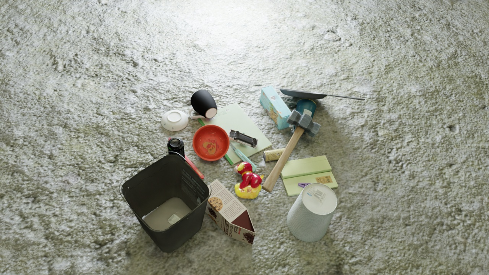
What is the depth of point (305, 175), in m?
1.22
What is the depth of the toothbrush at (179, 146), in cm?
123.6
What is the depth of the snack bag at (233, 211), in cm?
107.0
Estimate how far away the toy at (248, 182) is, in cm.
117.3
